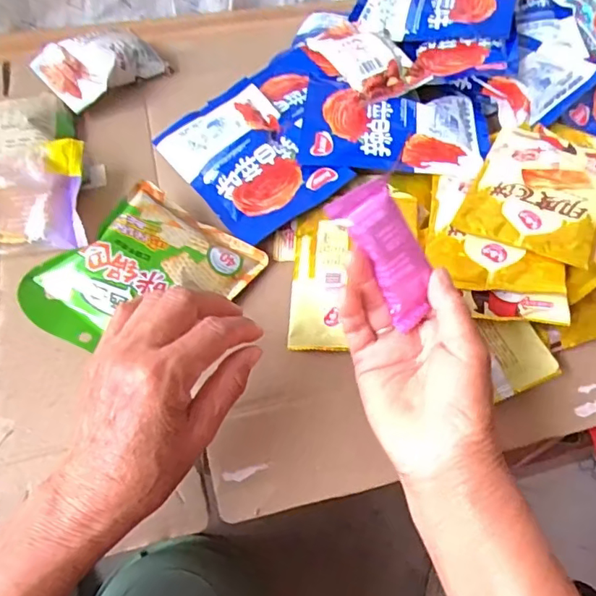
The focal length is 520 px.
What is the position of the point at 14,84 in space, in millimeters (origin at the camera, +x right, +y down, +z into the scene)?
(-310, -233, 564)

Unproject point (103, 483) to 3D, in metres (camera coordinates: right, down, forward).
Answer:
(-0.097, 0.093, 0.258)

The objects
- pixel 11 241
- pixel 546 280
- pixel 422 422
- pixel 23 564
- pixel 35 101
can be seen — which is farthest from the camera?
pixel 35 101

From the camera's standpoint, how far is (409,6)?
0.56 meters

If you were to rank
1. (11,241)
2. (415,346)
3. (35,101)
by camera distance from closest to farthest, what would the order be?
(415,346)
(11,241)
(35,101)

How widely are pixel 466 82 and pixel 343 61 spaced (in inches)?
5.10

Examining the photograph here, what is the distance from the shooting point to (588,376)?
1.293 feet

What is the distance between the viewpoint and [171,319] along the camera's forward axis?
0.28m

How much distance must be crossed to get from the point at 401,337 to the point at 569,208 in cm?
19.2

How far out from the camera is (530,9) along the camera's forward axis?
22.21 inches

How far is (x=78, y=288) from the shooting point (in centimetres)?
37.6

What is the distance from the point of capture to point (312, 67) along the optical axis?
1.825ft

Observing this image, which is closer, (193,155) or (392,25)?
(193,155)

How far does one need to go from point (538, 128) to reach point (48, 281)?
0.46 meters

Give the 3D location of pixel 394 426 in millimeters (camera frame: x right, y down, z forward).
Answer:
(57, 76, 305)

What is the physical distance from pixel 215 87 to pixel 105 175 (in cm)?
18.1

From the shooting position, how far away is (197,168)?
47.7cm

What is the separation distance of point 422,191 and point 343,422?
0.24m

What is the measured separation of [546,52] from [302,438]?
0.47m

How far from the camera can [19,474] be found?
0.34 m

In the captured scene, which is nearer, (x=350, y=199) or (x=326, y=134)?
(x=350, y=199)

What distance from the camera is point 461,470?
278 millimetres

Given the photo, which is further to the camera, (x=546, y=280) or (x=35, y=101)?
(x=35, y=101)
